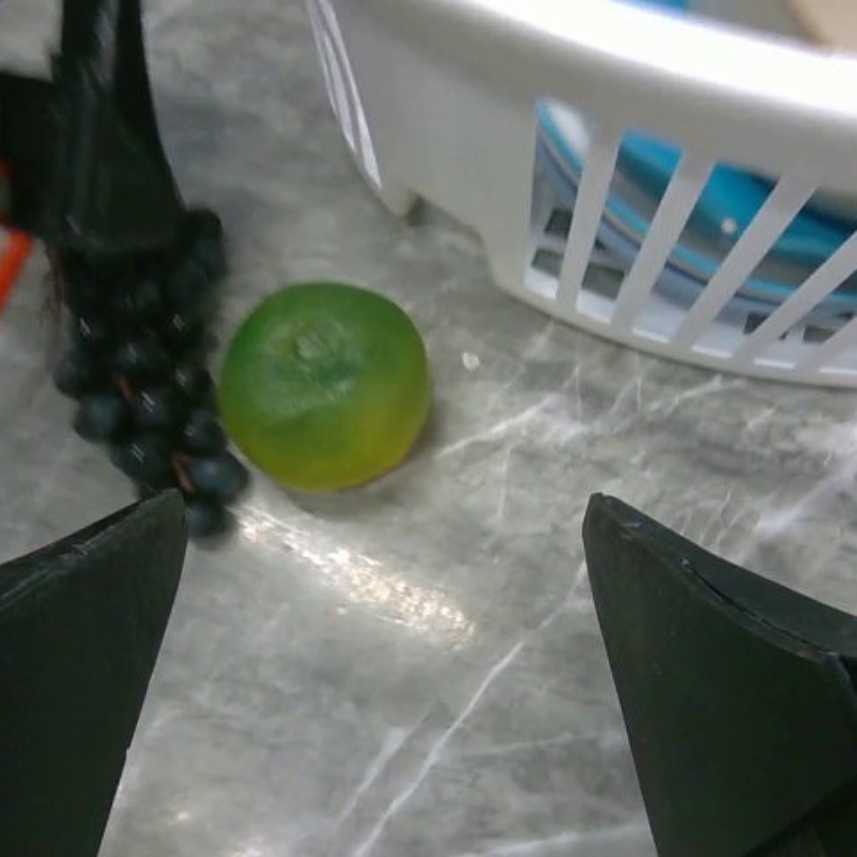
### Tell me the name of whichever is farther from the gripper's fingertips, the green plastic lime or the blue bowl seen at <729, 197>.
the blue bowl

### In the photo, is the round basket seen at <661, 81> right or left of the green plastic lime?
right

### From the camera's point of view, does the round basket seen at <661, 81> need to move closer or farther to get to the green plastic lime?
farther

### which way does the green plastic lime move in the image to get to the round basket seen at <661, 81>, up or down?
up

